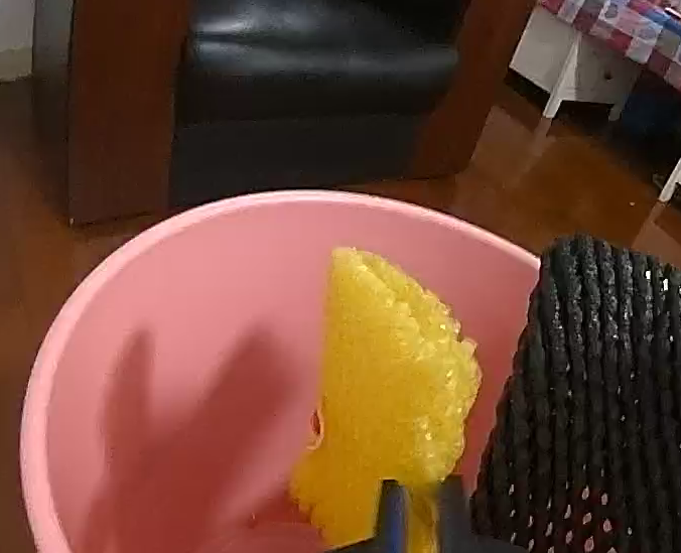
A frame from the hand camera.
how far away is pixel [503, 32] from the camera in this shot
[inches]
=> It's about 47.1 inches away.
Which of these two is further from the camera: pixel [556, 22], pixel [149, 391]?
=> The more distant is pixel [556, 22].
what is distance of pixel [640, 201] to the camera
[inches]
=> Maybe 67.4 inches.
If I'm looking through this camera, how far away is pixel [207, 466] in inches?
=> The camera is 11.3 inches from pixel [207, 466].
